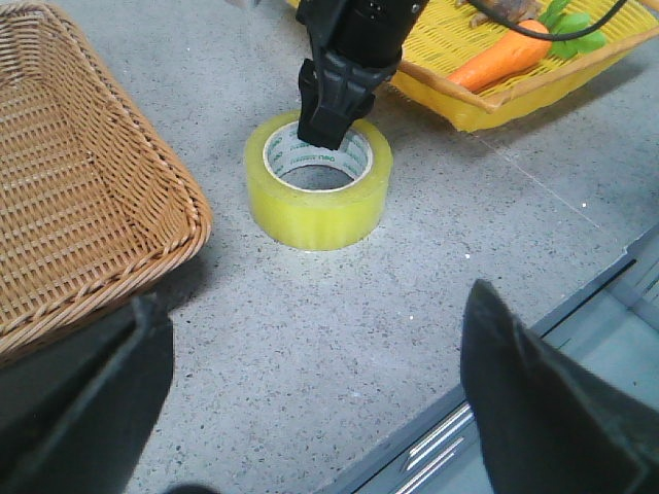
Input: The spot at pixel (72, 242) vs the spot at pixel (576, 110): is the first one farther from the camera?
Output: No
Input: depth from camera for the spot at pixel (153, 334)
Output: ~9.4 centimeters
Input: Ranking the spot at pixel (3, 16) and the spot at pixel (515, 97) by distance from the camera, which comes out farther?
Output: The spot at pixel (3, 16)
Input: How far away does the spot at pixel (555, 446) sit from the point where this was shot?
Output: ~7.8 centimeters
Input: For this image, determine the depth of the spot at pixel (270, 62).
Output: ~53.6 centimeters
